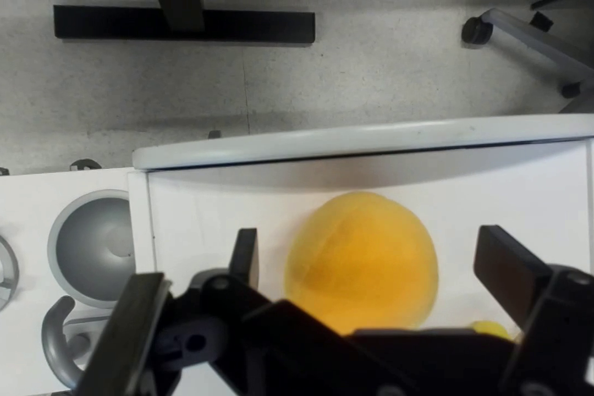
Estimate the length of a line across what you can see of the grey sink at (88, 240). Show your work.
Actual size ≈ 15.5 cm
Endpoints: (84, 194), (95, 306)
Size in pixels = √((95 − 84)² + (306 − 194)²) = 113 px
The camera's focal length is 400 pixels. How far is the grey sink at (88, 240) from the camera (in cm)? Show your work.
Depth = focal length × actual size ÷ size in pixels = 400 × 15.5 ÷ 113 = 54.9 cm
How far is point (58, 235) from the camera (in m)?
0.542
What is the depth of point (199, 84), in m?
0.986
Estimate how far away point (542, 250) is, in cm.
22.5
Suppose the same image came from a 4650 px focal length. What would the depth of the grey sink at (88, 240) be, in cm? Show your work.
Depth = focal length × actual size ÷ size in pixels = 4650 × 15.5 ÷ 113 = 637.8 cm
